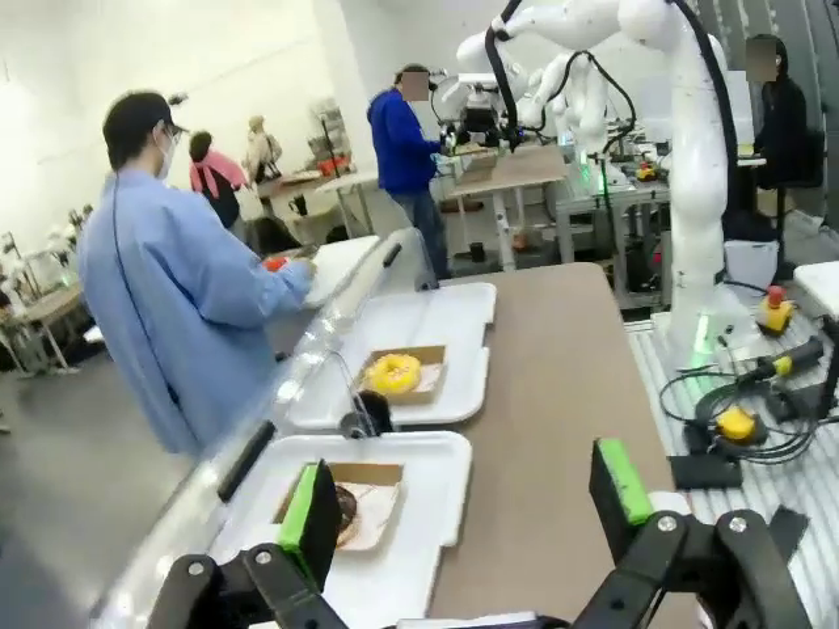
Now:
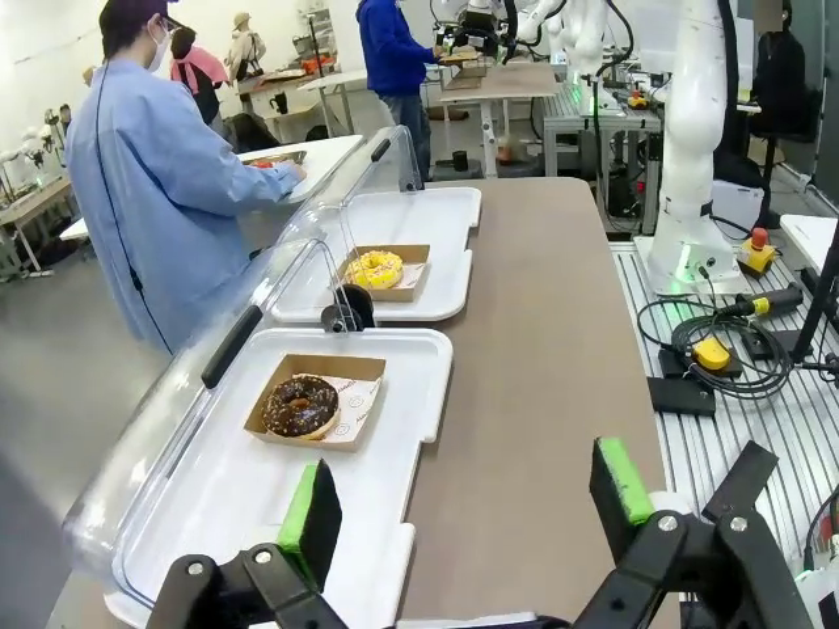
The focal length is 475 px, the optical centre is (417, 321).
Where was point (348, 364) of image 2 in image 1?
[366, 470]
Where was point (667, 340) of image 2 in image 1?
[690, 415]
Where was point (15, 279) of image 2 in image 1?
[42, 375]
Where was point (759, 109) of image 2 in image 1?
[764, 161]
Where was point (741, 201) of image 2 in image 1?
[756, 258]
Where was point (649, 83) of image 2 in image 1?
[655, 152]
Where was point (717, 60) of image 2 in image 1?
[714, 125]
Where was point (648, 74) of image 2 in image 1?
[653, 143]
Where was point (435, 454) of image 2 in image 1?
[456, 558]
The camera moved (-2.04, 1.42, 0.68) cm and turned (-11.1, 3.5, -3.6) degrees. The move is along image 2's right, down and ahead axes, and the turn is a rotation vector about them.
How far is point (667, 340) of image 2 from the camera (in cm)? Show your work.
In image 1: (690, 415)
Lens distortion: too large to triangulate
Estimated depth ≈ 78.1 cm
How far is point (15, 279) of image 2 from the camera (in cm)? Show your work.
In image 1: (42, 375)
Lens distortion: too large to triangulate
Estimated depth ≈ 346.4 cm
